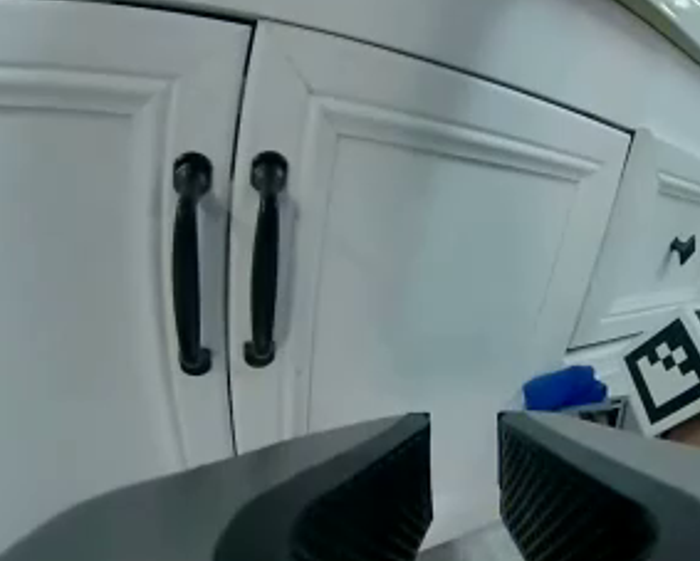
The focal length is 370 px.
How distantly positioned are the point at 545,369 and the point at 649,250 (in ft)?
0.558

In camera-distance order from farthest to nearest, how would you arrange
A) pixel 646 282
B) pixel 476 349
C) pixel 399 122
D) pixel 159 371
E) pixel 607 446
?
pixel 646 282 → pixel 476 349 → pixel 159 371 → pixel 399 122 → pixel 607 446

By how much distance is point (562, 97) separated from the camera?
0.207m

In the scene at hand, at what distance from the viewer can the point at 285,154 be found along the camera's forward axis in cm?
18.9

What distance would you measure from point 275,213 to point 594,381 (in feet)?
0.996

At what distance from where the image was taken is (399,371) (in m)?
0.271

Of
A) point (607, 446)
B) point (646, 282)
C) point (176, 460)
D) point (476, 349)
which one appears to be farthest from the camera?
point (646, 282)

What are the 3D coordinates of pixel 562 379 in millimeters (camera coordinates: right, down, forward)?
(190, 98, 303)

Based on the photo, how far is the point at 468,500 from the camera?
0.379 m

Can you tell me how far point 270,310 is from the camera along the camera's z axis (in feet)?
0.685

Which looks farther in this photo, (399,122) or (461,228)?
(461,228)

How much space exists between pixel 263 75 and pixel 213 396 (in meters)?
0.186

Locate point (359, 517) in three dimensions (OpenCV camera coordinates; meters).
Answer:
(0.000, 0.055, 0.082)

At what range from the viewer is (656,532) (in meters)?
0.043

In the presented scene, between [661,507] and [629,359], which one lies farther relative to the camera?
[629,359]

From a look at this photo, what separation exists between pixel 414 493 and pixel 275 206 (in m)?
0.143

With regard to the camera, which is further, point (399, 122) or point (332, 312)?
point (332, 312)

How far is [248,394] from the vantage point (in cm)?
24.4

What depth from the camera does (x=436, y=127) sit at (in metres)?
0.200

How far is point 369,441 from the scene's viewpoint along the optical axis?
0.320 feet

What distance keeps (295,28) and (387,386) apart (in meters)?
0.234

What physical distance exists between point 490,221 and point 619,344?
0.268m

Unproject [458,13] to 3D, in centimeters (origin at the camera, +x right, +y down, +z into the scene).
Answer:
(5.2, -15.0, 17.1)
